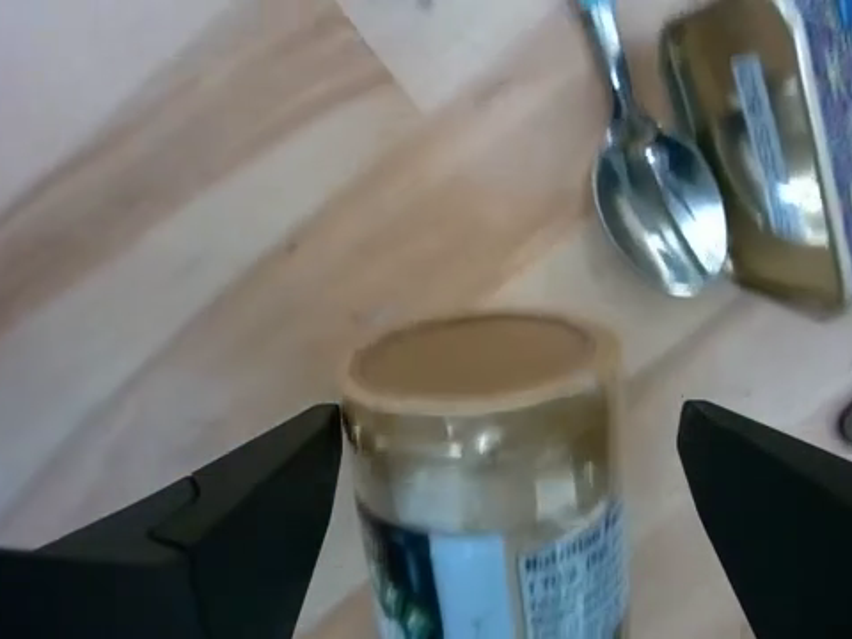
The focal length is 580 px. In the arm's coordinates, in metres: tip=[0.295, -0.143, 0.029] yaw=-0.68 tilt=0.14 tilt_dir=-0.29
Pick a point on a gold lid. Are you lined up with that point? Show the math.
Gold lid: at (483, 464)
Spot straight below the gripper: (514, 424)
Error right in the image ~ -0.008 m
Error up in the image ~ 0.001 m
Image right, in the arm's axes = (cos(yaw), sin(yaw)) = (cos(-0.68), sin(-0.68)) = (0.778, -0.629)
Image up, in the arm's axes = (-sin(yaw), cos(yaw)) = (0.629, 0.778)
Move = error right * image right + error up * image up = -0.008 * (0.778, -0.629) + 0.001 * (0.629, 0.778) = (-0.006, 0.006) m
Target = tip + move = (0.295, -0.143) + (-0.006, 0.006) = (0.289, -0.137) m
Length of the move = sqrt((-0.006)**2 + 0.006**2) = 0.008 m
Lined up (within 0.02 m)? 0.008 < 0.02, so yes
